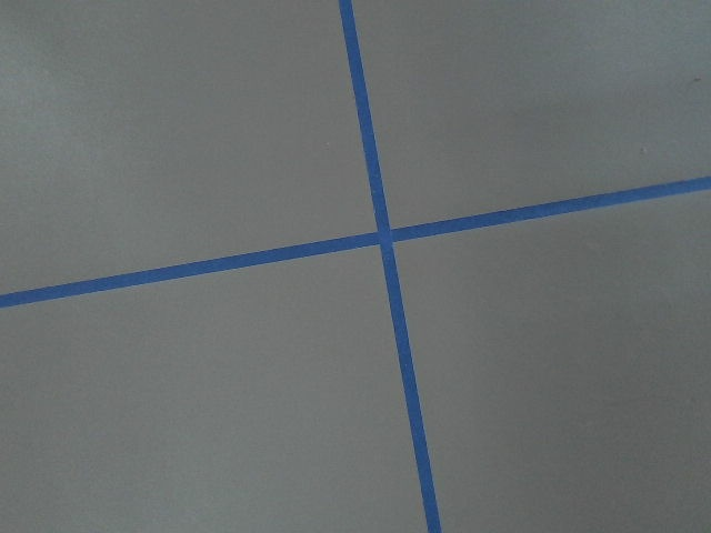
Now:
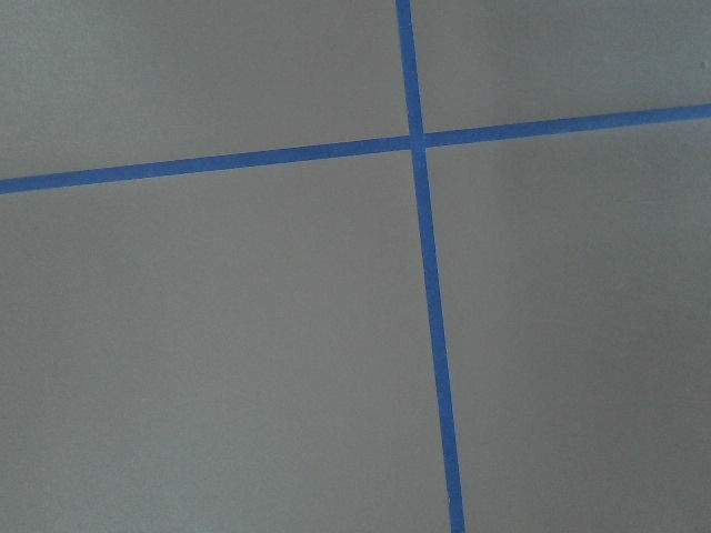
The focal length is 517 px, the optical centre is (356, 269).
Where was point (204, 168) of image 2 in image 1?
[193, 272]
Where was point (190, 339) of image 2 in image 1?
[186, 430]
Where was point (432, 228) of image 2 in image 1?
[404, 315]
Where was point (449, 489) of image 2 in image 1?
out of view
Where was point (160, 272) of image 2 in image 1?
[157, 369]
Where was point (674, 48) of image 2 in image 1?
[615, 138]
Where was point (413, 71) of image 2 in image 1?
[377, 174]
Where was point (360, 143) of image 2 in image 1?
[333, 242]
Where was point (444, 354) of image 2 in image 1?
[423, 432]
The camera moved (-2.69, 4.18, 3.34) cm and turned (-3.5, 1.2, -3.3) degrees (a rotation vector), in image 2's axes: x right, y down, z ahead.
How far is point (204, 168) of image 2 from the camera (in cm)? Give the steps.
In image 1: (193, 272)
Lens distortion: small
Corrected for the turn = (193, 272) rotated by (3.5, -1.2, 3.3) degrees = (182, 231)
Shift in y = 231 - 168 = 63 px
Pixels from centre = 231 - 269 = -38 px
Depth = (focal length · move down - pixels from centre · move ahead) / shift = (517 · 4.18 - (-38) · 3.34) / 63 = (2161.06 - (-126.92)) / 63 = 2287.98 / 63 = 36.3 cm
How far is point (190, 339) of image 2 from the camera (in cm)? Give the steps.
In image 1: (186, 430)
Lens distortion: small
Corrected for the turn = (186, 430) rotated by (3.5, -1.2, 3.3) degrees = (169, 387)
Shift in y = 387 - 339 = 48 px
Pixels from centre = 387 - 269 = 118 px
Depth = (focal length · move down - pixels from centre · move ahead) / shift = (517 · 4.18 - 118 · 3.34) / 48 = (2161.06 - 394.12) / 48 = 1766.94 / 48 = 36.8 cm
